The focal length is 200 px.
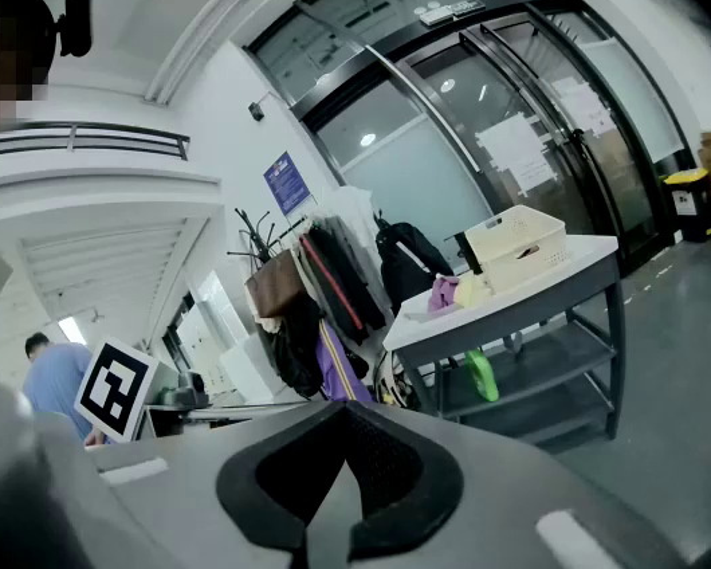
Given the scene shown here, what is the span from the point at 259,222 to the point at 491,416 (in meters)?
2.03

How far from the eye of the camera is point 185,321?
177.0 cm

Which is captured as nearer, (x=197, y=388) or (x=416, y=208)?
(x=197, y=388)

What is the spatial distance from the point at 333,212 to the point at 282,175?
66.2cm

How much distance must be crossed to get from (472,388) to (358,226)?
3.309ft

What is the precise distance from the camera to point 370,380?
4.505ft

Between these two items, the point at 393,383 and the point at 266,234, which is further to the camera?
the point at 266,234

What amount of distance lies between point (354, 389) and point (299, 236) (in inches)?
37.00

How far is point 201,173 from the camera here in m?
1.60

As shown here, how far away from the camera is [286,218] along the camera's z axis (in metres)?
1.55

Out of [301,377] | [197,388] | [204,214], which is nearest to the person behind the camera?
[197,388]

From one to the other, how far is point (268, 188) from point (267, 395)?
170.5 cm

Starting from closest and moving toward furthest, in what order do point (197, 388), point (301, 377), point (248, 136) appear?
1. point (197, 388)
2. point (301, 377)
3. point (248, 136)

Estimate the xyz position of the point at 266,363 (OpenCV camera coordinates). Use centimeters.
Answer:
(-70.5, 61.7, 145.1)

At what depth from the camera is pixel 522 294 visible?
1.377ft

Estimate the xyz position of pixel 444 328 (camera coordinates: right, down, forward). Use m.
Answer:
(0.236, 0.113, 0.506)

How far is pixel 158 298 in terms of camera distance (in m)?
2.73

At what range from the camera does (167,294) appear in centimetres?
263.7

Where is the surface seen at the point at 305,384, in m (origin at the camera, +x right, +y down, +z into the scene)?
(-0.285, 0.570, 1.059)

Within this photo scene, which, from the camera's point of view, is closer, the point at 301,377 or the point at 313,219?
the point at 301,377

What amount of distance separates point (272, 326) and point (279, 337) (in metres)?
0.14

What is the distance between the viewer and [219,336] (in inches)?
66.33

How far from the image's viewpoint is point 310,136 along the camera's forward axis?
5.333ft
